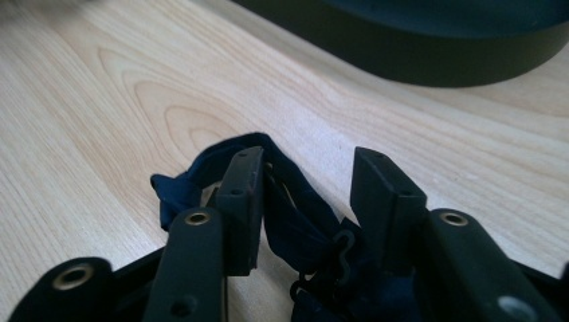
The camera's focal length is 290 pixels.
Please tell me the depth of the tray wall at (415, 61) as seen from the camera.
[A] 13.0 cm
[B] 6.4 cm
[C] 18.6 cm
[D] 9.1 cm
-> [A]
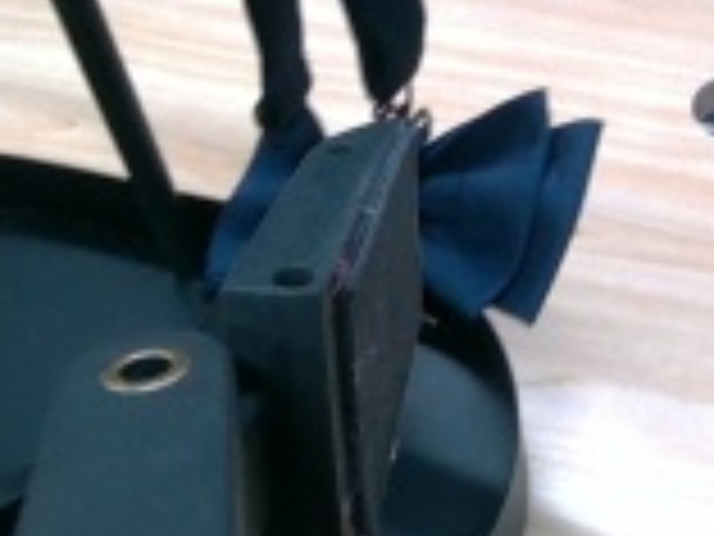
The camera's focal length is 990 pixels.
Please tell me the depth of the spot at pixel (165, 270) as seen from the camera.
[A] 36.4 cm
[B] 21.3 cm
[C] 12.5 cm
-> [A]
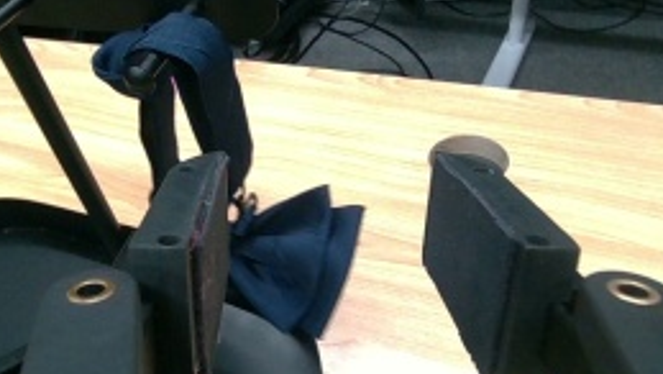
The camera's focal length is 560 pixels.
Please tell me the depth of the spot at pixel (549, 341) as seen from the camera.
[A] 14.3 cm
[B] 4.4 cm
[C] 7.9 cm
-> [C]
